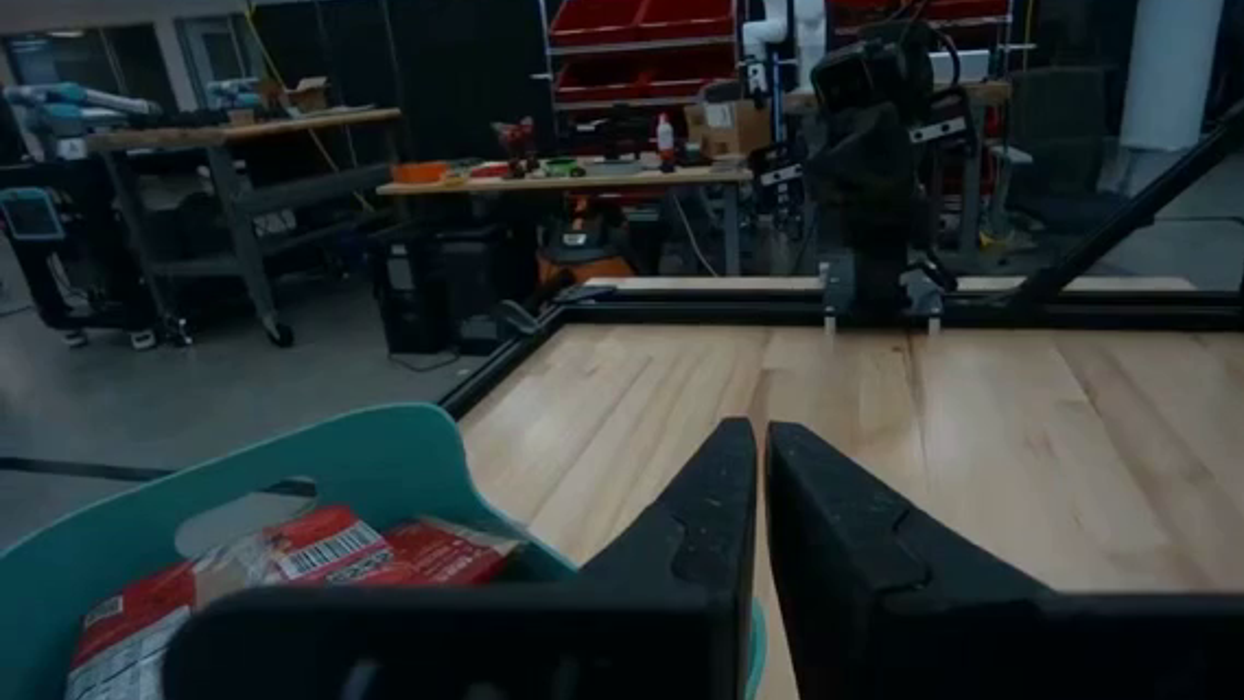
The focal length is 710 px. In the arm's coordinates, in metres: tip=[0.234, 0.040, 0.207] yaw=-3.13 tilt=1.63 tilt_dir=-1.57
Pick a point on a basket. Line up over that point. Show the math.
Basket: pixel (71, 565)
Spot straight below the gripper: below the picture
Error right in the picture ≈ -0.275 m
Error up in the picture ≈ 0.148 m
Picture right, in the arm's axes = (cos(yaw), sin(yaw)) = (cos(-3.13), sin(-3.13)) = (-1.000, -0.012)
Picture up, in the arm's axes = (-sin(yaw), cos(yaw)) = (0.012, -1.000)
Move = error right · picture right + error up · picture up = -0.275 · (-1.000, -0.012) + 0.148 · (0.012, -1.000) = (0.277, -0.145) m
Target = tip + move = (0.234, 0.040) + (0.277, -0.145) = (0.511, -0.105) m
Length of the move = √(0.277² + (-0.145)²) = 0.313 m
Already lined up (within 0.02 m)? 0.313 ≥ 0.02, so no
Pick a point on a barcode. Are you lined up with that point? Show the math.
Barcode: pixel (357, 537)
Spot straight below the gripper: below the picture
Error right in the picture ≈ -0.155 m
Error up in the picture ≈ 0.148 m
Picture right, in the arm's axes = (cos(yaw), sin(yaw)) = (cos(-3.13), sin(-3.13)) = (-1.000, -0.012)
Picture up, in the arm's axes = (-sin(yaw), cos(yaw)) = (0.012, -1.000)
Move = error right · picture right + error up · picture up = -0.155 · (-1.000, -0.012) + 0.148 · (0.012, -1.000) = (0.157, -0.146) m
Target = tip + move = (0.234, 0.040) + (0.157, -0.146) = (0.391, -0.106) m
Length of the move = √(0.157² + (-0.146)²) = 0.214 m
Lined up (within 0.02 m)? 0.214 ≥ 0.02, so no
